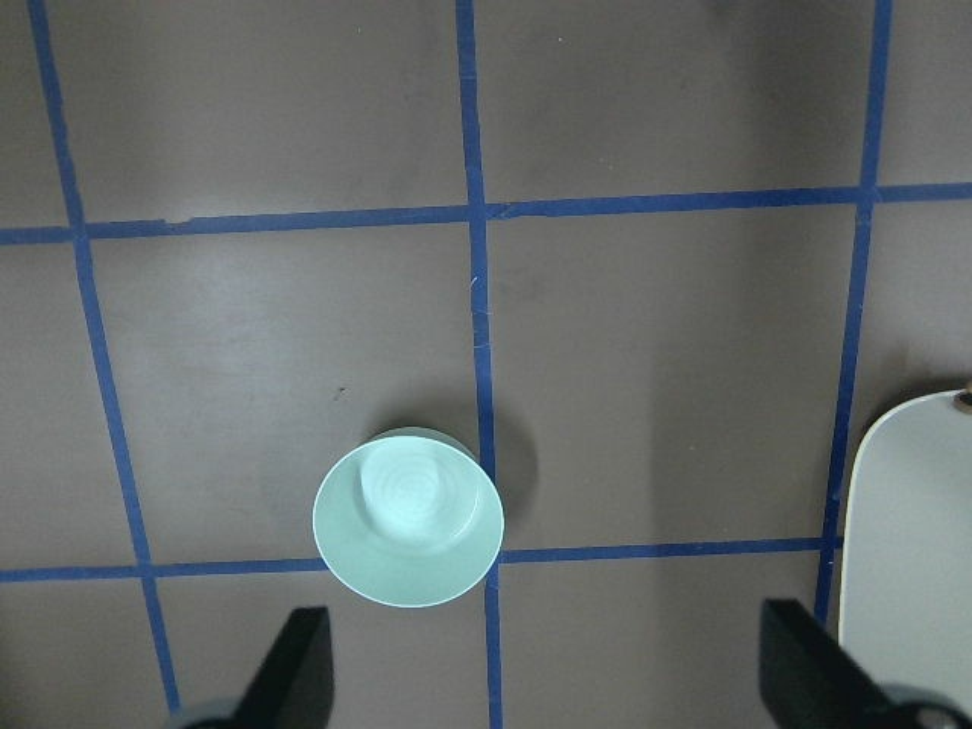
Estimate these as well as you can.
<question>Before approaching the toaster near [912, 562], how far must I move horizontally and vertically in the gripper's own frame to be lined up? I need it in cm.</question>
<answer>You'd move 28.3 cm right and 11.7 cm down.</answer>
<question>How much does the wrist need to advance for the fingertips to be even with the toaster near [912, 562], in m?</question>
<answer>Something like 0.322 m.</answer>
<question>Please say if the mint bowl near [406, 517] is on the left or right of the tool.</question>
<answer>left</answer>
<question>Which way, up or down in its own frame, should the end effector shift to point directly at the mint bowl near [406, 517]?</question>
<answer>Move down.</answer>
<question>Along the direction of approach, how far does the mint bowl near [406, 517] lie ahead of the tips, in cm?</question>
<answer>Something like 32.1 cm.</answer>
